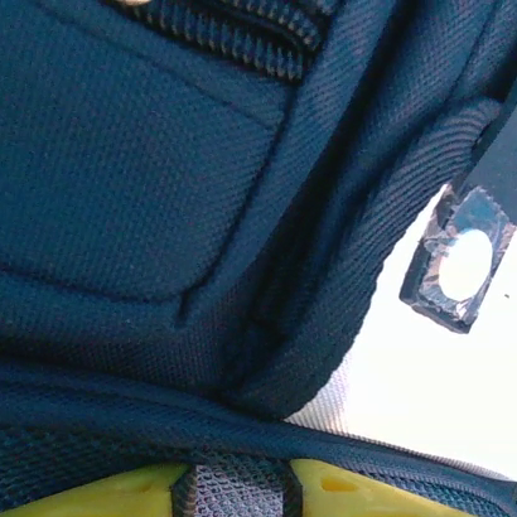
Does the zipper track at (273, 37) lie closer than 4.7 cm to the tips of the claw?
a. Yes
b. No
b.

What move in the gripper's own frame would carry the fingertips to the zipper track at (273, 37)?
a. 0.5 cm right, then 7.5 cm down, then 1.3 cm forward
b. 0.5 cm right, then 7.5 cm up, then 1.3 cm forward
b.

